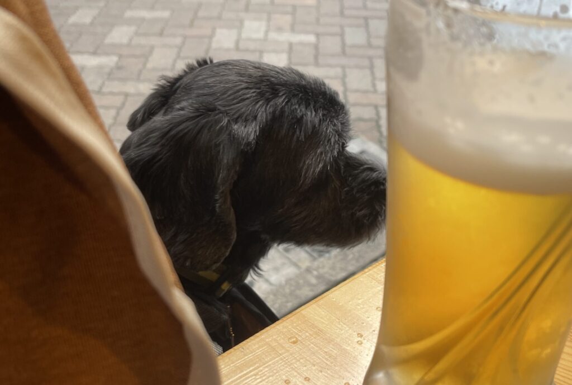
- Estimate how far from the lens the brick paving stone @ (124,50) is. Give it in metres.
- Estimated at 3.1 m.
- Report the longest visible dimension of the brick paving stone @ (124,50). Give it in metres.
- Roughly 0.2 m at its longest.
